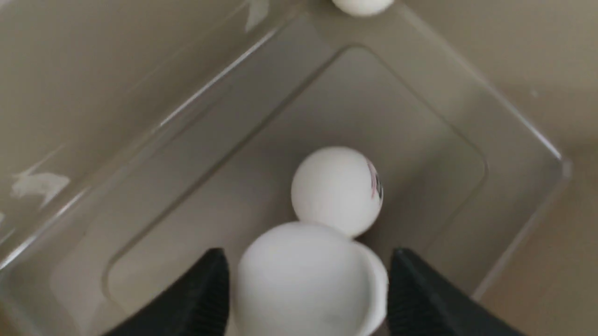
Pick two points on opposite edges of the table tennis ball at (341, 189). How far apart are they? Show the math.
True size ~ 3.7 cm
Endpoints: (294, 174), (381, 203)
Size in pixels = sqrt((381 - 294)**2 + (203 - 174)**2) = 92 px
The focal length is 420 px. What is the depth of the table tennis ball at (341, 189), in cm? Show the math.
Distance = focal length * true size / size in pixels = 420 * 3.7 / 92 = 16.9 cm
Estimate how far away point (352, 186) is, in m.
0.158
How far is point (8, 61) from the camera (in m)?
0.117
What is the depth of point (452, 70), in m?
0.224
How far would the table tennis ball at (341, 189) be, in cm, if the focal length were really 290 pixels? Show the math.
Distance = focal length * true size / size in pixels = 290 * 3.7 / 92 = 11.7 cm
